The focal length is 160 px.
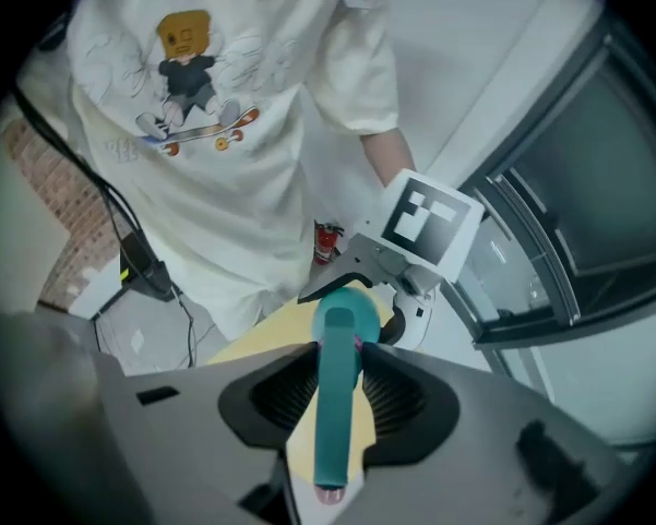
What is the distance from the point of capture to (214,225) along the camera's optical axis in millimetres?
205

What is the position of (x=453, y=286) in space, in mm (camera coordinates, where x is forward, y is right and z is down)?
(1007, 917, 174)

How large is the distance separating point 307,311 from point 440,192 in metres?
0.501

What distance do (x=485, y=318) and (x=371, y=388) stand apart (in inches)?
59.41

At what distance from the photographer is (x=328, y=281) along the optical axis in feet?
0.566

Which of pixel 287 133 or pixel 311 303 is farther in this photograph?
pixel 311 303

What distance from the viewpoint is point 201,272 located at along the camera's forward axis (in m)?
0.254

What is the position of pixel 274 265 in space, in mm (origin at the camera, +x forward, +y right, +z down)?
(352, -117, 7)

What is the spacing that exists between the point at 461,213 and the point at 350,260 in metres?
0.105

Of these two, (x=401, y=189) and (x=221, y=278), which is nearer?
(x=401, y=189)

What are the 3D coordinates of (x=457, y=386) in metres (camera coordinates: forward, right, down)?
(0.044, 0.051, 0.050)

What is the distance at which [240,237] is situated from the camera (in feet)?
0.794

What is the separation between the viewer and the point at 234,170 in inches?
6.62

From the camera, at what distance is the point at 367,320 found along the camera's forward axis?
0.159 m

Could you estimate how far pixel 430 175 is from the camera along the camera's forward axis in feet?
1.546

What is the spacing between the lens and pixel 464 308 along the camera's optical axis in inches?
37.14

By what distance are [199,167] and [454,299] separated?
4.608 ft

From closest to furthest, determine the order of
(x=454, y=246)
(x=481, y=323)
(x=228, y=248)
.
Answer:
(x=454, y=246) < (x=228, y=248) < (x=481, y=323)

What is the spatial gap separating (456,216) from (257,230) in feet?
0.832

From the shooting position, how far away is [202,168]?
0.480ft

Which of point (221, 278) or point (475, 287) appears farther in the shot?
point (475, 287)

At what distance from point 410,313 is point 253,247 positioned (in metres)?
0.258

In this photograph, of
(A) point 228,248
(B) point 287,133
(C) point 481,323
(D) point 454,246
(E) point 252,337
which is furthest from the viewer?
(C) point 481,323
